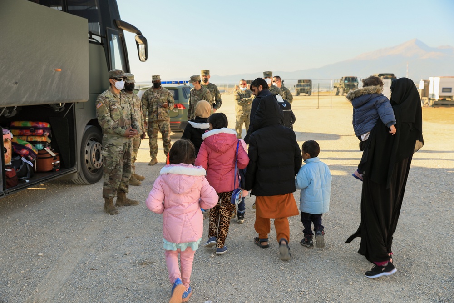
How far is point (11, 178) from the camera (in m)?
5.352
